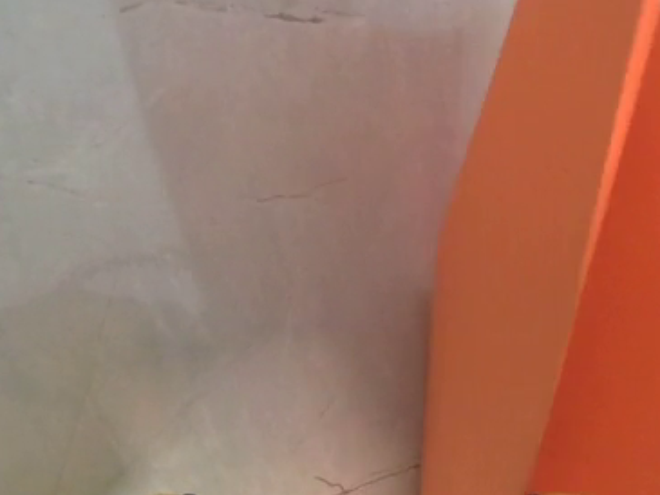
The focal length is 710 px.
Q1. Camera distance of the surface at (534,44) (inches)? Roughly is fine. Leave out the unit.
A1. 4

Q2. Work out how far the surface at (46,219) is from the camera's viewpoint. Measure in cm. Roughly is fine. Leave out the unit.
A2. 9

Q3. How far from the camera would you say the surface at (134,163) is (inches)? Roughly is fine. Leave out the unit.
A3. 4

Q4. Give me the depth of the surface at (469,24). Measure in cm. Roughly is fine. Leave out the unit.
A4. 13

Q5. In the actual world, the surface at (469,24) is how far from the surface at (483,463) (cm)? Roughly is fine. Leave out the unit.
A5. 8

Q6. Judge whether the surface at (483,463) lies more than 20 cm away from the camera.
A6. No

